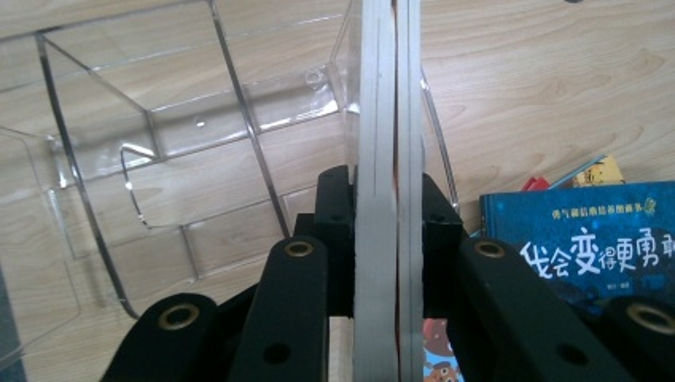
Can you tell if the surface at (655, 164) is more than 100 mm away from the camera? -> Yep.
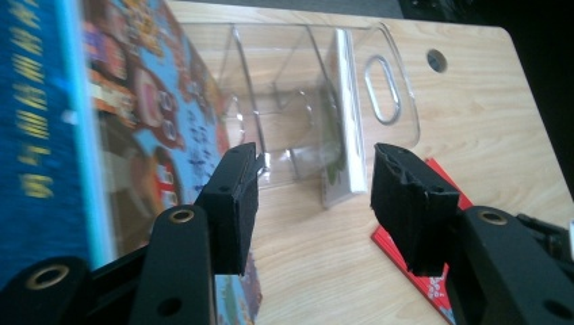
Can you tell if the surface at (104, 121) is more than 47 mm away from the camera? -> Yep.
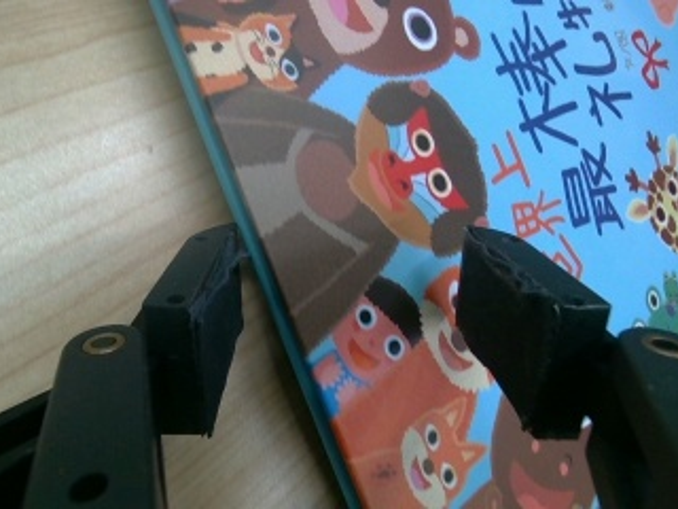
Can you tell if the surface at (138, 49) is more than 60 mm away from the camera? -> Yep.
